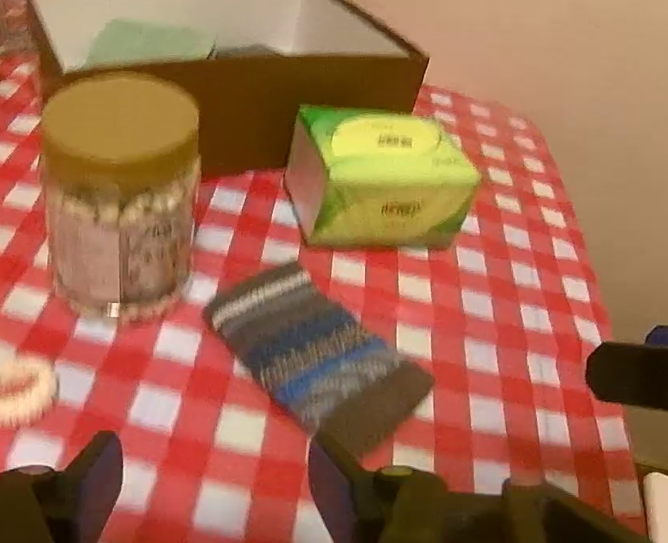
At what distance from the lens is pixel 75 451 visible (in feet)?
0.977

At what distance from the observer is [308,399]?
34.8 centimetres

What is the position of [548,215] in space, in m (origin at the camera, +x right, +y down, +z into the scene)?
(0.236, -0.061, 0.617)

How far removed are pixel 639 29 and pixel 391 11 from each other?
1.168ft

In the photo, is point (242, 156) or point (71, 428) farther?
point (242, 156)

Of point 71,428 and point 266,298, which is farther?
point 266,298

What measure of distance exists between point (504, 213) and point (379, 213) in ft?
0.639

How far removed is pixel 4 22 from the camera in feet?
1.911

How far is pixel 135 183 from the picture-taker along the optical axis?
0.998 ft

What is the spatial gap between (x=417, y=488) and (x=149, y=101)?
29.9 cm

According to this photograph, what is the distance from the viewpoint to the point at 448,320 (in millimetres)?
460

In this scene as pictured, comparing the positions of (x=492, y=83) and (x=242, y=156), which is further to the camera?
(x=492, y=83)

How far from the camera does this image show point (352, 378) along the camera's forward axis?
0.365m

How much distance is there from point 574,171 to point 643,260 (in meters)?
0.229

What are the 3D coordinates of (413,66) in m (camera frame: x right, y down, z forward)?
(0.081, -0.194, 0.541)

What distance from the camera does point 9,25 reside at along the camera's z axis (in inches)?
23.22

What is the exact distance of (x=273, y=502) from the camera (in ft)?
1.022

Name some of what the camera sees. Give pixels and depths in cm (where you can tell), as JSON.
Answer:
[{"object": "green tissue pack", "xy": [380, 174], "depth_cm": 44.0}, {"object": "open brown box", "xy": [232, 52]}, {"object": "clear jar", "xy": [122, 194]}, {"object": "small coiled hair tie", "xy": [17, 389]}, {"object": "striped knit pouch", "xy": [315, 358], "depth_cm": 37.3}]
